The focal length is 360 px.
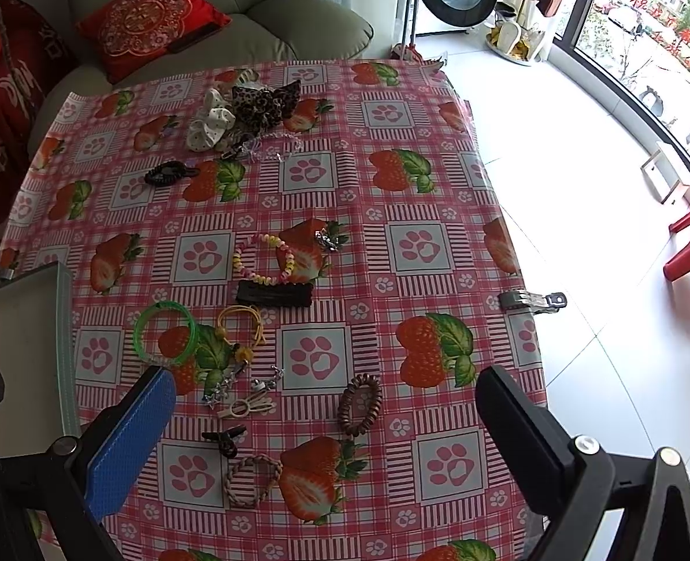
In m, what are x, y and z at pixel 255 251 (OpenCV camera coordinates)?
(-0.103, -0.033, 0.401)

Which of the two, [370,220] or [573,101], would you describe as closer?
[370,220]

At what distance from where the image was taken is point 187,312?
0.35 m

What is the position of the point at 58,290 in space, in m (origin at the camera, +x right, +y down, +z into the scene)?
(-0.344, 0.016, 0.328)

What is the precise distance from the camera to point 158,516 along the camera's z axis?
0.27 metres

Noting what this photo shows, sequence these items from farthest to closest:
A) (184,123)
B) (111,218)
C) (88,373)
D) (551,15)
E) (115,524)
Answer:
(551,15) → (184,123) → (111,218) → (88,373) → (115,524)

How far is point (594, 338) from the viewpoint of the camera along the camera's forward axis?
98.0 cm

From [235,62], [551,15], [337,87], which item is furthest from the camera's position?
[551,15]

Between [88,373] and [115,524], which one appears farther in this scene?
[88,373]

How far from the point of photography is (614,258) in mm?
1119

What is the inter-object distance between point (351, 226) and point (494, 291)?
0.19 m

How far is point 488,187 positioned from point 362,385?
0.32 metres

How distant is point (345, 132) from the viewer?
19.20 inches

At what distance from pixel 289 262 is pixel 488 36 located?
7.401 feet

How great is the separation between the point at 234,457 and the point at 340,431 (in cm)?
10.6

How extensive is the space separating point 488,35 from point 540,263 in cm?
161.9

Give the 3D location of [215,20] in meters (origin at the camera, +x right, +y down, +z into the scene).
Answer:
(-0.386, -0.796, 0.821)

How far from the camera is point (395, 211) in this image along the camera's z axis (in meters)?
0.43

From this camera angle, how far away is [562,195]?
4.044 feet

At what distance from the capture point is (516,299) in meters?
0.38

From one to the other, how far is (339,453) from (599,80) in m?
2.37

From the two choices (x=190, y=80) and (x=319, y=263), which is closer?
(x=319, y=263)

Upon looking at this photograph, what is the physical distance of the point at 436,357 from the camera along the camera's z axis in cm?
35.5
